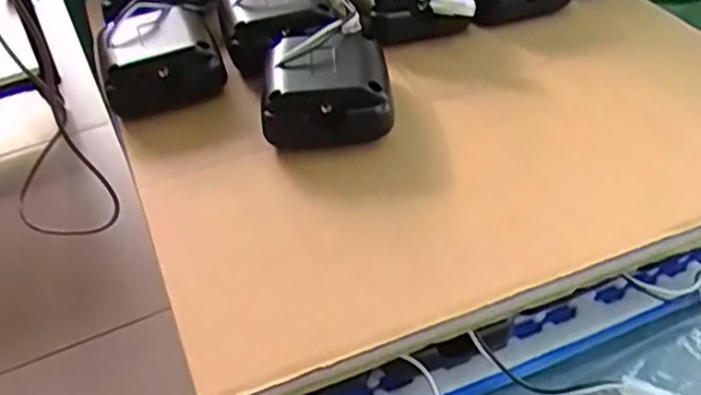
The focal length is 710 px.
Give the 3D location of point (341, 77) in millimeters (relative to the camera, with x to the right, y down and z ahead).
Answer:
(-4, -59, 349)

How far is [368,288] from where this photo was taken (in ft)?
0.973

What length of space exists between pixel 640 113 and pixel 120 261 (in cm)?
96.0

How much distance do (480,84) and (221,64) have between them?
14.0cm

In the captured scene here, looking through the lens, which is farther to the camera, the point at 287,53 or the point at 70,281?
the point at 70,281

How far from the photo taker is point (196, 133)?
1.298 feet

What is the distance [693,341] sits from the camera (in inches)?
12.74

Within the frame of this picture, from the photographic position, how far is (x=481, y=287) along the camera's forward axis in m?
0.284

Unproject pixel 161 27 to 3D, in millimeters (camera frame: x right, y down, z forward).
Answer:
(-107, -97, 404)

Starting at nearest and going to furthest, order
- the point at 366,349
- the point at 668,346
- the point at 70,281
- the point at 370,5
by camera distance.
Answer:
the point at 366,349, the point at 668,346, the point at 370,5, the point at 70,281

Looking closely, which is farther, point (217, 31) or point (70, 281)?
point (70, 281)

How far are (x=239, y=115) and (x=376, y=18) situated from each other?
9.6cm

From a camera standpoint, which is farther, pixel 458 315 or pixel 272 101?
pixel 272 101

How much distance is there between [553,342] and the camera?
13.35 inches

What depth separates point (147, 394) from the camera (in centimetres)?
140.7

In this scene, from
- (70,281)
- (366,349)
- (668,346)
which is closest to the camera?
(366,349)

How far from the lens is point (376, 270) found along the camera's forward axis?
0.304 metres

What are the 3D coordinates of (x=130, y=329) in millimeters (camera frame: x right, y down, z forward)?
(-404, 243, 1304)

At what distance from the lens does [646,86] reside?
387 mm

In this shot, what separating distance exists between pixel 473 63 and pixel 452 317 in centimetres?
17.8

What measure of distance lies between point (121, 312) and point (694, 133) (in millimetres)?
1103

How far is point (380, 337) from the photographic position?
10.52 inches
